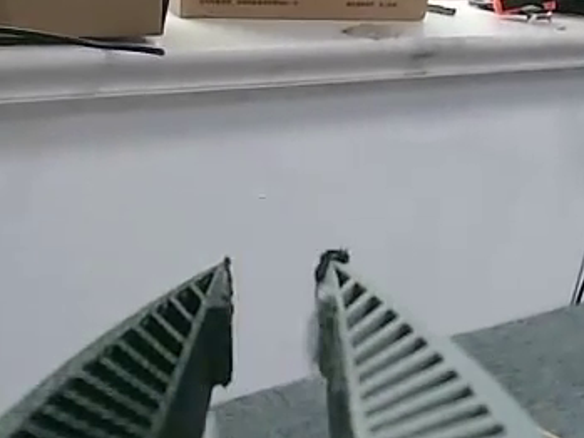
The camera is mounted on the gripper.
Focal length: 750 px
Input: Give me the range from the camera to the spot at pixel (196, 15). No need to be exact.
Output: 19 inches
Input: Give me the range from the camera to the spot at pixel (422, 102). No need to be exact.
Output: 21 inches
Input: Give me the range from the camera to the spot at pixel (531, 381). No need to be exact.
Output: 24 inches
